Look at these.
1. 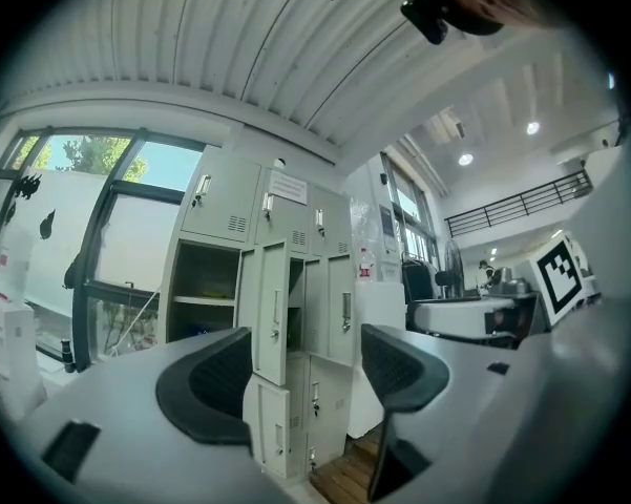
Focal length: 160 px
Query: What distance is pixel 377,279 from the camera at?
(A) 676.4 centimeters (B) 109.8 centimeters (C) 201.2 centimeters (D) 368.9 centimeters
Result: B
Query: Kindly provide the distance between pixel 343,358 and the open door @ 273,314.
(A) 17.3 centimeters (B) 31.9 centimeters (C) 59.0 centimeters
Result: B
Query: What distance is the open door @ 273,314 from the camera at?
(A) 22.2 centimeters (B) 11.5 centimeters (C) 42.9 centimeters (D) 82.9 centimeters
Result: C
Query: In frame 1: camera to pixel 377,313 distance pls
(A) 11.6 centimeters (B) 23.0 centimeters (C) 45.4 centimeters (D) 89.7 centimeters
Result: D
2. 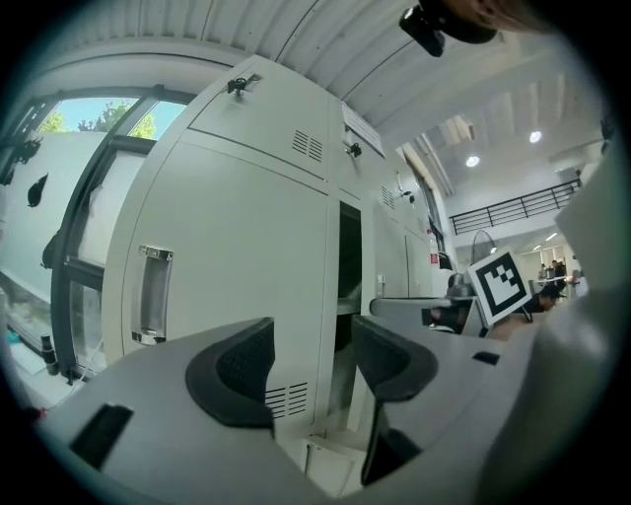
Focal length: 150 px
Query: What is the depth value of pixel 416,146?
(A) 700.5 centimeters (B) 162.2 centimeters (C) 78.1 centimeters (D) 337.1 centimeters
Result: D
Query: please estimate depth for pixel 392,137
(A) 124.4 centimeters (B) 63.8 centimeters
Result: A
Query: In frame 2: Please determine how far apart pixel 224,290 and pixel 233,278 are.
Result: 1.9 centimeters
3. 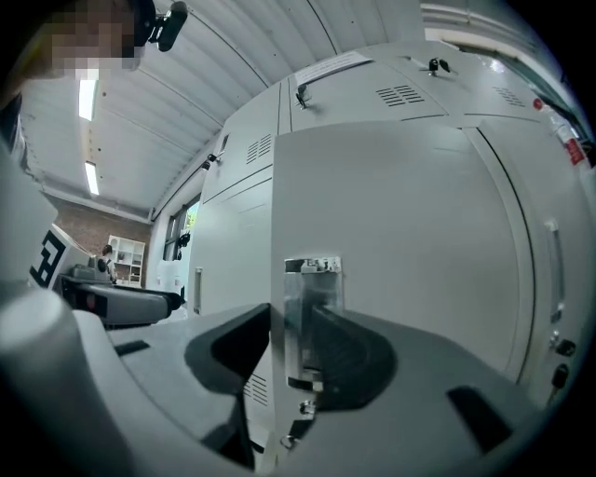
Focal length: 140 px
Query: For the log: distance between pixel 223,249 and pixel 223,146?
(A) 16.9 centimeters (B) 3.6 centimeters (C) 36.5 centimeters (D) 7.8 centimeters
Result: C
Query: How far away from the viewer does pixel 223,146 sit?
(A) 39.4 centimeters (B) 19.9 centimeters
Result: A
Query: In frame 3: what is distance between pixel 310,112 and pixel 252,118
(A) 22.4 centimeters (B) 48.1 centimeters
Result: A
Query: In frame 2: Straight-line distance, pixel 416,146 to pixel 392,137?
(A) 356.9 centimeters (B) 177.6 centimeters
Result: A
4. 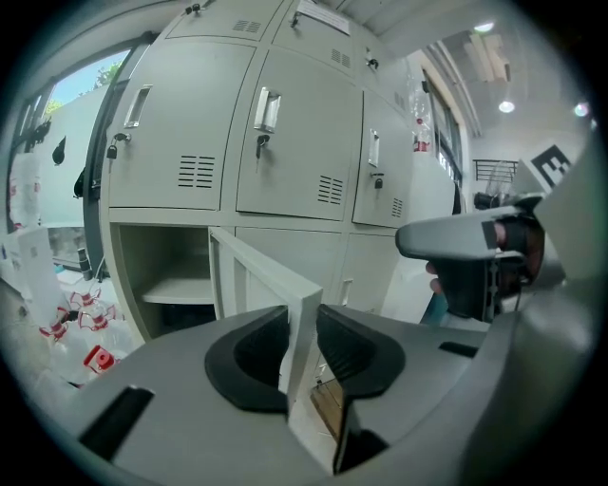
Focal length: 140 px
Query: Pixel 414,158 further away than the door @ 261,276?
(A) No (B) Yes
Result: B
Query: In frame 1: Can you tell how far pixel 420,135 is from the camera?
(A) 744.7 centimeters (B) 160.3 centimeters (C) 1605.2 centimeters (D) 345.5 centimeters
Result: D
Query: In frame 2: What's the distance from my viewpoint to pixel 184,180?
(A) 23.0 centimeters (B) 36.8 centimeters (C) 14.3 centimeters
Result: C
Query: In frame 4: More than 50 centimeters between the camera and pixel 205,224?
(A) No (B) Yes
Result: A
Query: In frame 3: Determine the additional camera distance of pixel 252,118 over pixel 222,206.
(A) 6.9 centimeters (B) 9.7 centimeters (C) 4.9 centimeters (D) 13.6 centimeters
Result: C
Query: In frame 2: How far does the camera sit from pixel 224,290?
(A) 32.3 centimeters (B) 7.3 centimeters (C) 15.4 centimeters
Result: C
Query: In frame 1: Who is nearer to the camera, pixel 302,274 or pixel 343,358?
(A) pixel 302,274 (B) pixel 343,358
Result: B
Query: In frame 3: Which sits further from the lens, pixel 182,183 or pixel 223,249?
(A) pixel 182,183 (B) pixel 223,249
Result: A
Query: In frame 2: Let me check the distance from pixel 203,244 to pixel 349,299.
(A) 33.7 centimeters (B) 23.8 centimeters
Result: B
